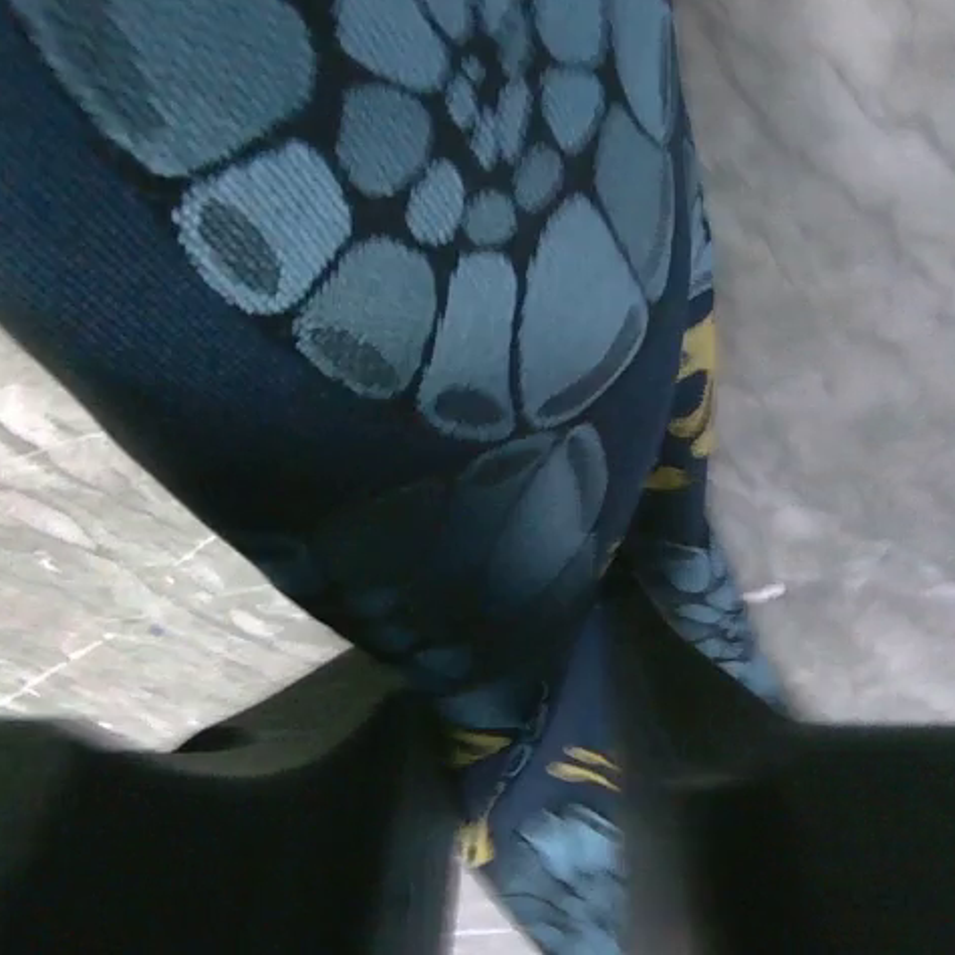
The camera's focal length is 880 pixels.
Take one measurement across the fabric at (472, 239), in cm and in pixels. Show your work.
Physical size ≈ 5.9 cm
Edges: (180, 498), (674, 62)
Size in the image = √((674 - 180)² + (498 - 62)²) = 659 px
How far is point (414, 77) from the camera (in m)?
0.062
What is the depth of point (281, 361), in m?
0.064
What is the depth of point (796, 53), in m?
0.087
